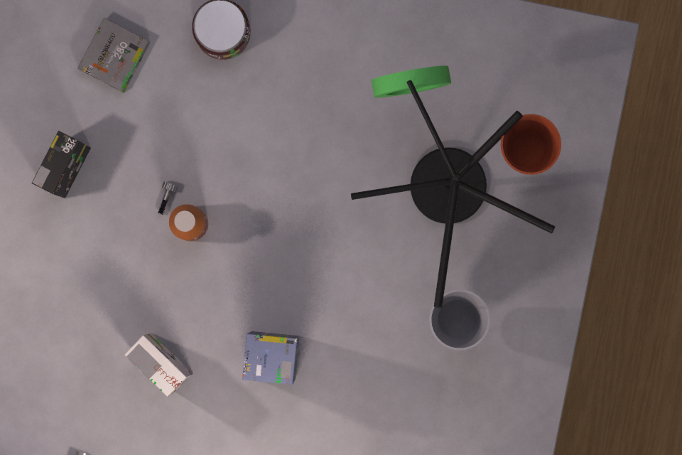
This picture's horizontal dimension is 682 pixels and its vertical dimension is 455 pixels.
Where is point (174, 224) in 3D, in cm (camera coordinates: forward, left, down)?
(359.5, 24.3, -0.5)

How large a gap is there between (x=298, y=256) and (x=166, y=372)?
302 millimetres

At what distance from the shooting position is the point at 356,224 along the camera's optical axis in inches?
146.57

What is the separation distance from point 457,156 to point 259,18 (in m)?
0.365

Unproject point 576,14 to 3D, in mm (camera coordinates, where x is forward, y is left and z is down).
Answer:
(3731, -356, -322)

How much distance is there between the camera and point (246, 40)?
12.016ft

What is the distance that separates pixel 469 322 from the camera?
362.9 centimetres

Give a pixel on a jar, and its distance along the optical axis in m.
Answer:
(221,29), 3.634 m

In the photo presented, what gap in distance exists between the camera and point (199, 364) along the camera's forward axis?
12.196ft

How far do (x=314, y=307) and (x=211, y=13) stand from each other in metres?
0.469

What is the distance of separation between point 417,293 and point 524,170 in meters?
0.335

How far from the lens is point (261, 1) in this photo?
3.732 m

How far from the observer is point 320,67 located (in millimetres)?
3729

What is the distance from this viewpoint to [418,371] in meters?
3.717

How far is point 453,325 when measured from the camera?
362.9cm
